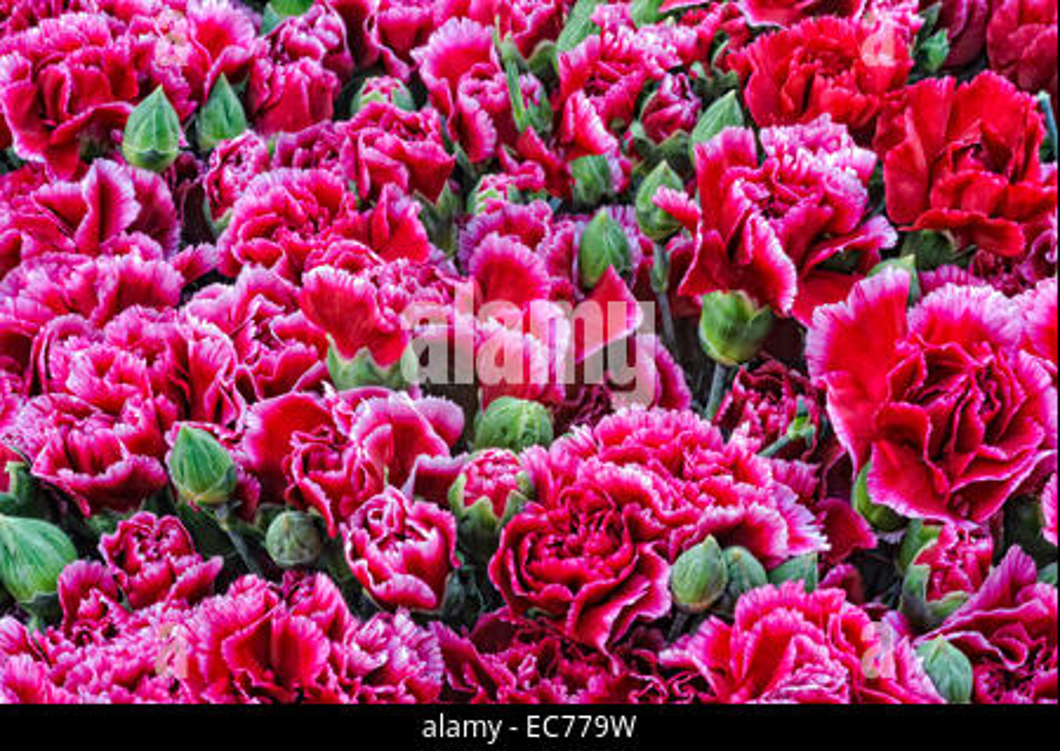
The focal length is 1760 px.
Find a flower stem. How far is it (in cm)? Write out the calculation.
Location: (236, 542)
Endpoints: (217, 509), (257, 575)
Size in the image = sqrt((257 - 217)**2 + (575 - 509)**2) = 77 px
True size ~ 1.8 cm
Depth = focal length * true size / size in the image = 1760 * 1.8 / 77 = 41.1 cm
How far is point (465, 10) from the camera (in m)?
0.490
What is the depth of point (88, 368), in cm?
40.1
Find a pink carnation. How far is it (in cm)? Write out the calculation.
Location: (797, 655)
Endpoints: (665, 650), (919, 662)
Size in the image = sqrt((919 - 665)**2 + (662 - 650)**2) = 254 px
True size ~ 5.3 cm
Depth = focal length * true size / size in the image = 1760 * 5.3 / 254 = 36.7 cm
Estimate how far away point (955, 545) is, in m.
0.376
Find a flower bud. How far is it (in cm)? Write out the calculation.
Location: (488, 500)
Endpoints: (472, 554), (505, 450)
Size in the image = sqrt((505 - 472)**2 + (554 - 450)**2) = 109 px
True size ~ 2.3 cm
Depth = focal length * true size / size in the image = 1760 * 2.3 / 109 = 37.1 cm
